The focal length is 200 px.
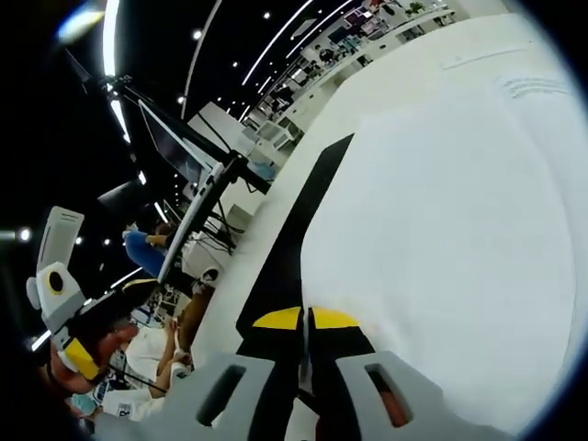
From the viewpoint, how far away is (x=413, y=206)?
11.6 cm

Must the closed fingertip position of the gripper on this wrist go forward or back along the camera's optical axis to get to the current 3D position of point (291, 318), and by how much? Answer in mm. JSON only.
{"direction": "back", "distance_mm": 29}

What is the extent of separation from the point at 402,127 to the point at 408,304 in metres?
0.187

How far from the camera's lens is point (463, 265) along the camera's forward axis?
69 millimetres

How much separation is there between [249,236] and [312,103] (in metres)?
2.386

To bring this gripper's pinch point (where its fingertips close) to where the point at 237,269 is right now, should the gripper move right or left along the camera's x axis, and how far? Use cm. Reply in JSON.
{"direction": "left", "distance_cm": 11.7}

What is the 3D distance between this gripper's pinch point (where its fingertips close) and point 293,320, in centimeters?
3.4

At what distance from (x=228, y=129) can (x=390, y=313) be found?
4.842 metres

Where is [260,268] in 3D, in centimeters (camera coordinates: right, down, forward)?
(-5.5, 6.0, 25.7)

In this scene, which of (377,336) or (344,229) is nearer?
(377,336)

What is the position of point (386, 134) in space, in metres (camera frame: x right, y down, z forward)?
(0.101, -0.107, 0.197)

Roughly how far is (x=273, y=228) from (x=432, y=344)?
0.267 m

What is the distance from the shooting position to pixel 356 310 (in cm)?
10.9

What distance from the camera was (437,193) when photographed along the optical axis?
0.104 m

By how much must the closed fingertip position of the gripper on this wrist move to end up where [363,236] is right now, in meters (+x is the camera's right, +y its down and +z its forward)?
(0.043, -0.053, 0.016)

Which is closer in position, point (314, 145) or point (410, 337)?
point (410, 337)

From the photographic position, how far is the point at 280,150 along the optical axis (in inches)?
125.28

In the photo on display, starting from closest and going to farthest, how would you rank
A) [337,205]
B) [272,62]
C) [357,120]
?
[337,205]
[357,120]
[272,62]

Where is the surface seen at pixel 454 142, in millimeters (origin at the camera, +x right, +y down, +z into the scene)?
(120, -64, 107)

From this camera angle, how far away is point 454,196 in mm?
92

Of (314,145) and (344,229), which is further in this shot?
(314,145)

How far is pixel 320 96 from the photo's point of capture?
6.659ft

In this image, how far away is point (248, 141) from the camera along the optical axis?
158.39 inches

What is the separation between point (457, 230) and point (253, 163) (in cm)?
420.0

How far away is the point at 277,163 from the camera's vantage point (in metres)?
3.468

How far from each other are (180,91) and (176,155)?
4.007 metres

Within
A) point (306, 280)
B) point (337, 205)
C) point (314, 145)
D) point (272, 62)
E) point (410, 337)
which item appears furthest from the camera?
point (272, 62)
